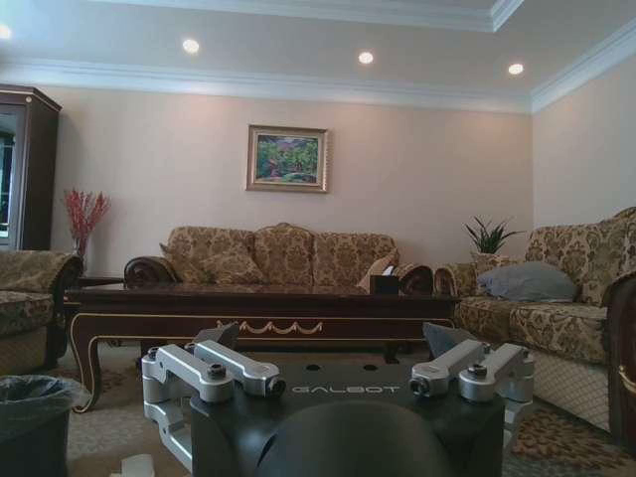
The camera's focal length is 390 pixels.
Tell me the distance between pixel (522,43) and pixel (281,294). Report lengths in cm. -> 300.8 centimetres
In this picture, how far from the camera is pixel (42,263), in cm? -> 215.9 centimetres
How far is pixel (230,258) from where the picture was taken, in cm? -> 321.4 centimetres
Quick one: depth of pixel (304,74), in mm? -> 3754 millimetres
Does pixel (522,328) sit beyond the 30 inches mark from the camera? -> yes
